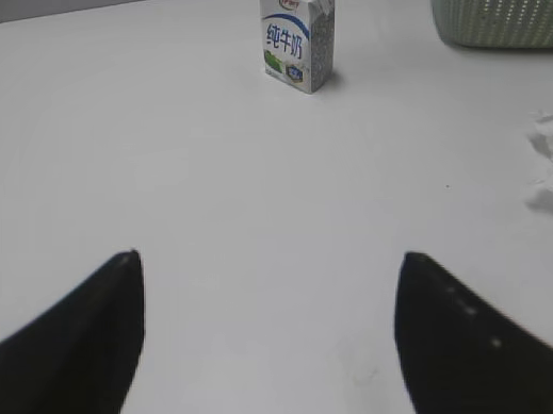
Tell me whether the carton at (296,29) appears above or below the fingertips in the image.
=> above
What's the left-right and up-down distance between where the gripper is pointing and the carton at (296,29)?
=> right by 3.1 cm, up by 0.6 cm
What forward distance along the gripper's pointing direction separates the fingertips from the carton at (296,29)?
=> 37.5 cm
